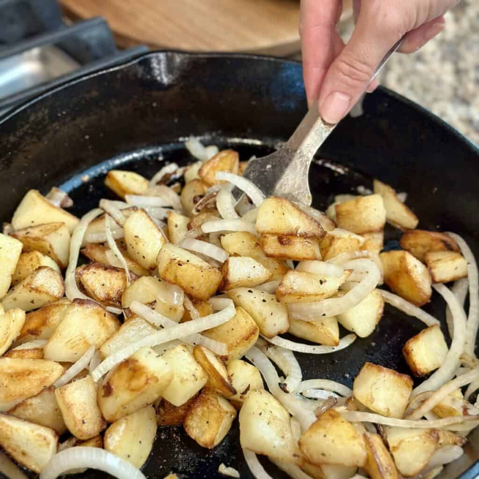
1. Is the sliced onion at [454, 348] farther from the camera than the seasoned potato at [134, 384], or is it the other way around?
sliced onion
2. Camera-to-white onion strip at [76, 367] range in inches? Digits only.
16.5
3. Is the separation between the diced potato at [80, 331] and the camera under 30 inches?
Yes
4. For point [185, 275] and point [98, 96], whose distance to the camera is larger?
point [98, 96]
5. What's the length of the vector from the sliced onion at [454, 348] to the white onion strip at [76, 367] in inches? Digits only.
7.8
6. Is the camera more than 10 inches away from point [121, 144]?
Yes
7. Tell me if point [134, 70] is nearer to the camera than 51 inches.
Yes
